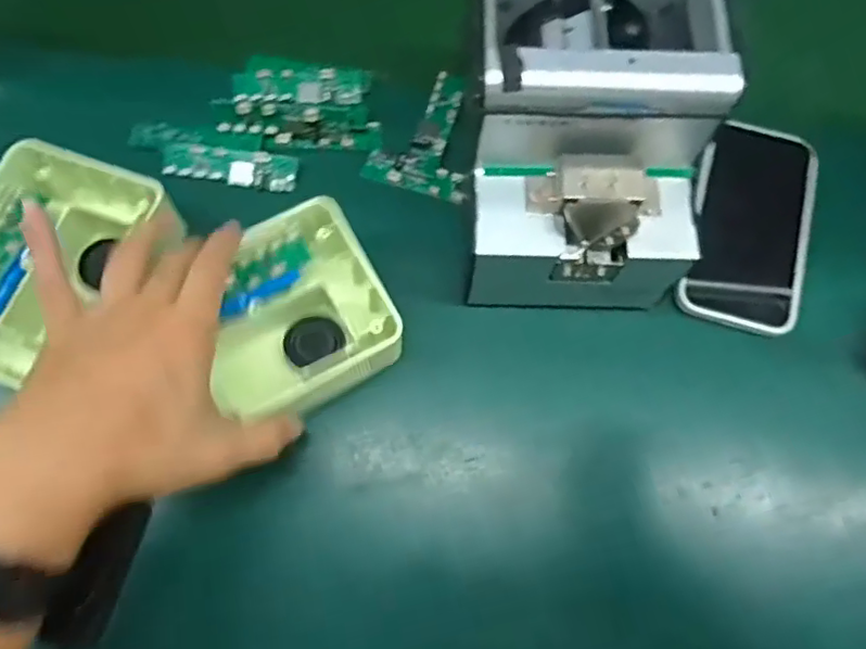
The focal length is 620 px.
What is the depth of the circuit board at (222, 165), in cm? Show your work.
Edge pixels: (161, 155), (297, 176)
Real span ≈ 9.6 cm
Span in the image = √((297 − 161)² + (176 − 155)²) = 138 px
Depth = focal length × real span ÷ span in the image = 620 × 9.6 ÷ 138 = 43.1 cm
